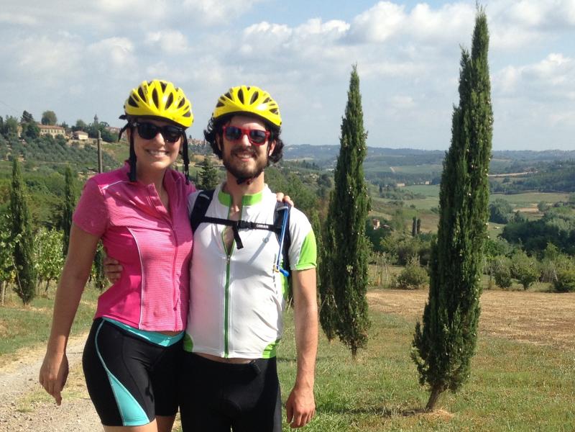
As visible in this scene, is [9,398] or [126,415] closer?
[126,415]

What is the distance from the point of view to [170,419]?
9.29 feet

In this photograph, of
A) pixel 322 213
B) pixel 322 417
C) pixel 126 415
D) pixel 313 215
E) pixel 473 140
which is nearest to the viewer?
pixel 126 415

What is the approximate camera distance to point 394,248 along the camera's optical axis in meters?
61.2

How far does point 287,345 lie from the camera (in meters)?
15.5

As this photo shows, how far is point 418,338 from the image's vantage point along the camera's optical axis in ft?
27.5

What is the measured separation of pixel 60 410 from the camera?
7.52 meters

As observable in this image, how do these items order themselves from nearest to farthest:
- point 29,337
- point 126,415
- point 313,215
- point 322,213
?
point 126,415, point 29,337, point 313,215, point 322,213

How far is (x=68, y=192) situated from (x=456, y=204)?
23394 mm

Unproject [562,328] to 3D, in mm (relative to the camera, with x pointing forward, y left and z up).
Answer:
(23977, -10303, -4216)

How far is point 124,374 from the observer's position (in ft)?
8.63

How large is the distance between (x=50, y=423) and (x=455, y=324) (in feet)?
15.8

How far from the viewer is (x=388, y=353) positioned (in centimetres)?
1581

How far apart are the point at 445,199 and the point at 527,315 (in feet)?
76.9

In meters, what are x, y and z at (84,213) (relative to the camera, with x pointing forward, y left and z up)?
(2.68, 0.85, 0.01)

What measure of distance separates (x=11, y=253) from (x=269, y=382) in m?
22.8

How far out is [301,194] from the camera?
71.9m

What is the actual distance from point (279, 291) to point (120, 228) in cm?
73

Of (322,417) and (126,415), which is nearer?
(126,415)

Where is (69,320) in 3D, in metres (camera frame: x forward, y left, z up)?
(2.77, 0.94, -0.45)

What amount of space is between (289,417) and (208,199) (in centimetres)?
104

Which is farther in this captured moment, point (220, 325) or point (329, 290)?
point (329, 290)

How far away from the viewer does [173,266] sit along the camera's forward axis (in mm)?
2724
